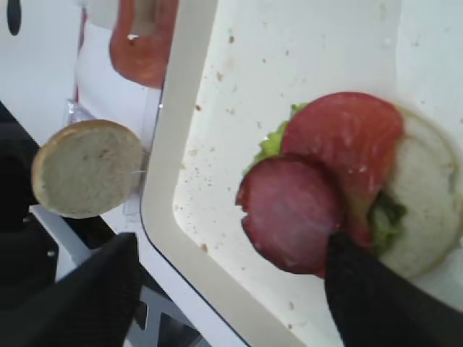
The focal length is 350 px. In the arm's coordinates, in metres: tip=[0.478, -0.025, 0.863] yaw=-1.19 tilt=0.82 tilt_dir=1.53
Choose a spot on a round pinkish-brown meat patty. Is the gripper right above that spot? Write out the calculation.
Round pinkish-brown meat patty: at (291, 212)
Going straight down, the gripper lands at: (312, 232)
Error right in the image ≈ -0.010 m
Error up in the image ≈ 0.007 m
Image right, in the arm's axes = (cos(yaw), sin(yaw)) = (cos(-1.19), sin(-1.19)) = (0.372, -0.928)
Image up, in the arm's axes = (-sin(yaw), cos(yaw)) = (0.928, 0.372)
Move = error right × image right + error up × image up = -0.010 × (0.372, -0.928) + 0.007 × (0.928, 0.372) = (0.003, 0.012) m
Target = tip + move = (0.478, -0.025) + (0.003, 0.012) = (0.481, -0.013) m
Distance to move = √(0.003² + 0.012²) = 0.012 m
Lined up (within 0.02 m)? 0.012 < 0.02, so yes
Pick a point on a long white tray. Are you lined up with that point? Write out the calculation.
Long white tray: at (174, 181)
Going straight down, the gripper lands at: (312, 232)
Error right in the image ≈ -0.142 m
Error up in the image ≈ 0.006 m
Image right, in the arm's axes = (cos(yaw), sin(yaw)) = (cos(-1.19), sin(-1.19)) = (0.372, -0.928)
Image up, in the arm's axes = (-sin(yaw), cos(yaw)) = (0.928, 0.372)
Move = error right × image right + error up × image up = -0.142 × (0.372, -0.928) + 0.006 × (0.928, 0.372) = (-0.047, 0.134) m
Target = tip + move = (0.478, -0.025) + (-0.047, 0.134) = (0.431, 0.109) m
Distance to move = √((-0.047)² + 0.134²) = 0.142 m
Lined up (within 0.02 m)? 0.142 ≥ 0.02, so no
